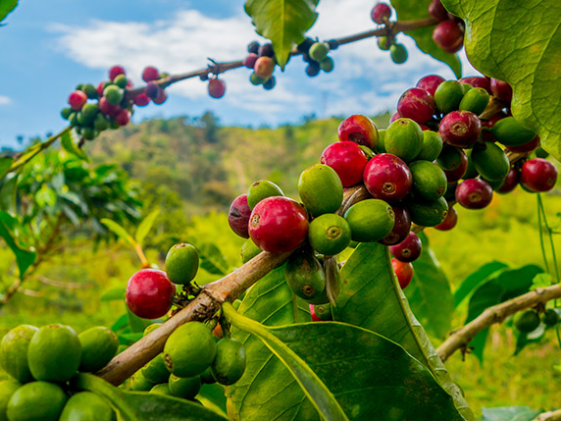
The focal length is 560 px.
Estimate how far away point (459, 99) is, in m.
0.203
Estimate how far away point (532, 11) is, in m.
0.149
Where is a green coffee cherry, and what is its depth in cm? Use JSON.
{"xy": [189, 349], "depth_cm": 13.4}
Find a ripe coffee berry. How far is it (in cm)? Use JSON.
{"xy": [279, 225], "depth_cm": 14.8}
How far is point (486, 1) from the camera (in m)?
0.152
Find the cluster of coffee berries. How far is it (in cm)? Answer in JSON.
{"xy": [191, 362], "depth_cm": 13.3}
